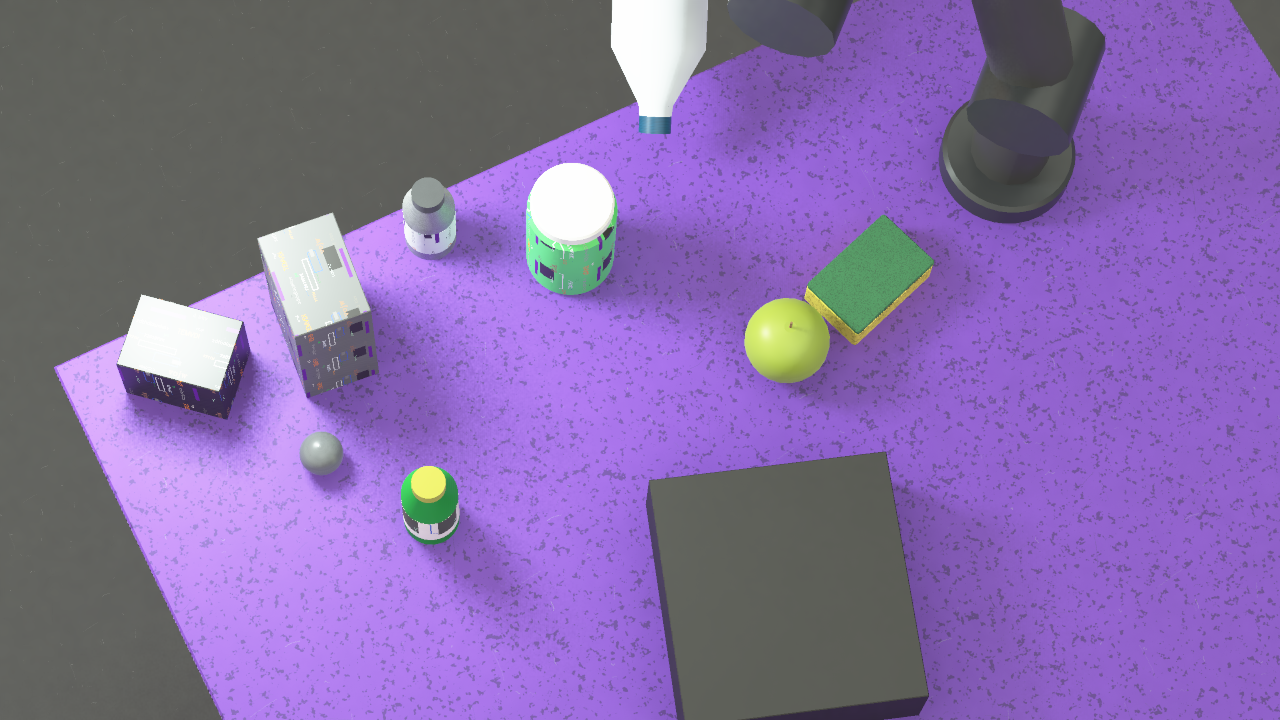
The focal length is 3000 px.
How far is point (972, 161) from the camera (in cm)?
282.3
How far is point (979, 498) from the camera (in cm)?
274.6
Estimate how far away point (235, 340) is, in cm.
268.8
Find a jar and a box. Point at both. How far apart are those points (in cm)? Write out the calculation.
Jar: pixel (571, 229), depth ≈ 267.7 cm
Box: pixel (319, 304), depth ≈ 261.4 cm
Difference in the image plane ≈ 22.8 cm
Depth difference = 267.7 − 261.4 = 6.3 cm
Distance = √(difference in the image plane² + depth difference²) = √(22.8² + 6.3²) = 23.7 cm
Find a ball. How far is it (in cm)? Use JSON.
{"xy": [321, 453], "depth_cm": 269.6}
